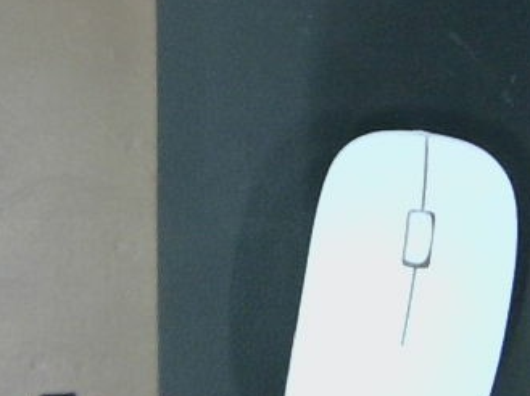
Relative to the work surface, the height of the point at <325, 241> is 2.1 cm.
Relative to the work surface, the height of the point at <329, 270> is 2.2 cm.
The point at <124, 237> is 0.0 cm above the work surface.
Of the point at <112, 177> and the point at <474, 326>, the point at <112, 177> is lower.
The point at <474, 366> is 2.2 cm above the work surface.
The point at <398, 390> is 2.2 cm above the work surface.
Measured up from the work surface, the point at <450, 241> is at 2.1 cm.
